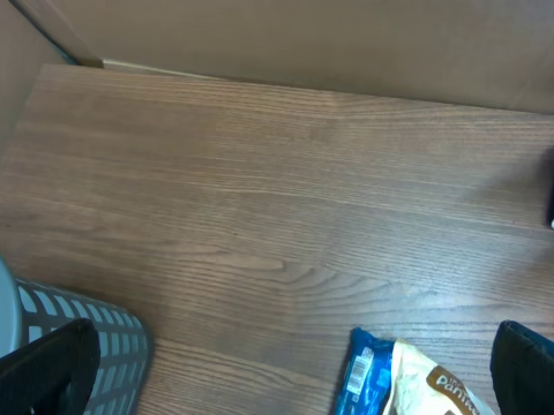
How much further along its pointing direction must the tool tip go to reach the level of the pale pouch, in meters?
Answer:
It's 0.192 meters.
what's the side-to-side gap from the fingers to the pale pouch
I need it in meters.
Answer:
That's 0.144 meters to the right.
